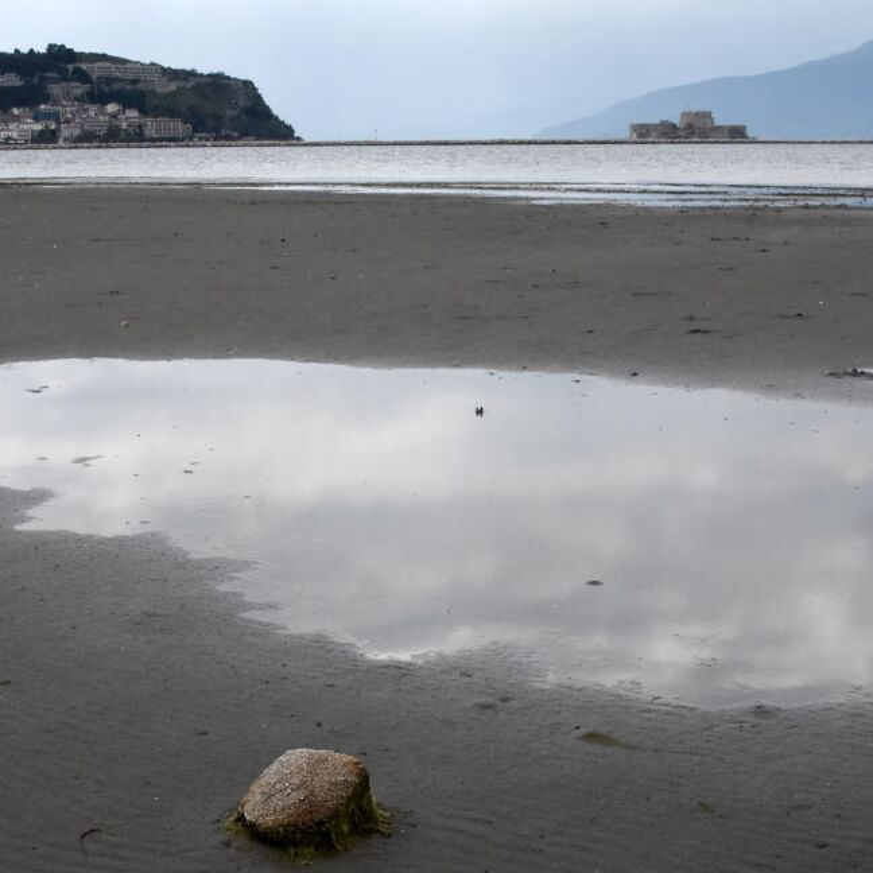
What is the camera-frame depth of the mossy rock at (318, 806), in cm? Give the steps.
Edges: (233, 815), (385, 815)
Real size across the view ≈ 39.3 cm
Size in pixels = 385 - 233 = 152 px
Focal length ≈ 1360 px
Distance = focal length · real size / size in pixels = 1360 · 39.3 / 152 = 351.6 cm
